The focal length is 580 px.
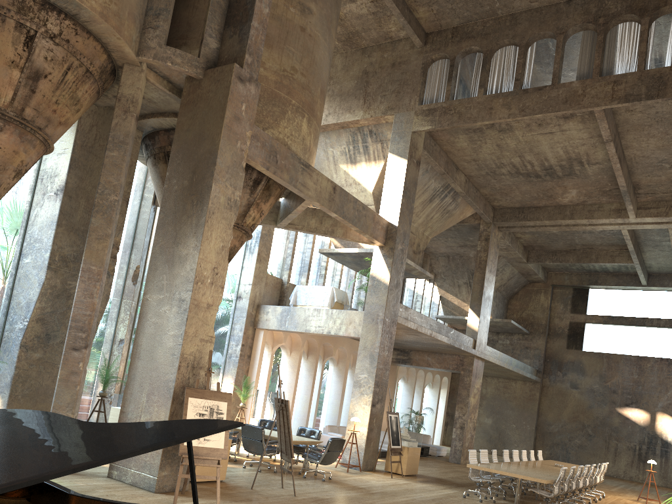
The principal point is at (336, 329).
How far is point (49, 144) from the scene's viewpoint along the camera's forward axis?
29.4ft

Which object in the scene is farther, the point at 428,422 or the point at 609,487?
the point at 428,422

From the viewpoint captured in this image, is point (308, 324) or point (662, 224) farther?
point (662, 224)

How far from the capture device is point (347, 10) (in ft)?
49.0

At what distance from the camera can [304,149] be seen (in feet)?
39.2

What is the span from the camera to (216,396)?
8292 millimetres

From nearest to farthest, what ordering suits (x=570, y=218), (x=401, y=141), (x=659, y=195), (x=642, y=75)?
(x=642, y=75) < (x=401, y=141) < (x=659, y=195) < (x=570, y=218)

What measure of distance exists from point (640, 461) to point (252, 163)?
75.4 feet

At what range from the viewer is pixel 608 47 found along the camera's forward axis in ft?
42.8

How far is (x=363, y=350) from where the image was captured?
14654 millimetres

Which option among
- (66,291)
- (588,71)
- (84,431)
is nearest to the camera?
(84,431)

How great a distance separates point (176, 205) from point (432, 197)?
11872mm

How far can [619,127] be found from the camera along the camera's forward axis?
47.0ft

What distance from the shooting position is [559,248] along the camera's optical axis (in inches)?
972

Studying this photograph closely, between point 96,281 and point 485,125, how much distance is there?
437 inches

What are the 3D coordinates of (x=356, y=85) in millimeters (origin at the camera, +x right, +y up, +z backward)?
(584, 6902, -16291)

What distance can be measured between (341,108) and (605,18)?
6896mm

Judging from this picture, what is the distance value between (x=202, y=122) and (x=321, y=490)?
657 cm

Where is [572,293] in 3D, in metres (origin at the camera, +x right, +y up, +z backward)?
(11.64, 1.79, -28.37)

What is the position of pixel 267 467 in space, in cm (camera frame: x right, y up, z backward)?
(-146, -292, -1224)

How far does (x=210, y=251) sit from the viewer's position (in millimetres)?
8625

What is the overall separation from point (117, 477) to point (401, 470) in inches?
298

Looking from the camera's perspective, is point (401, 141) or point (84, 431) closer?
point (84, 431)
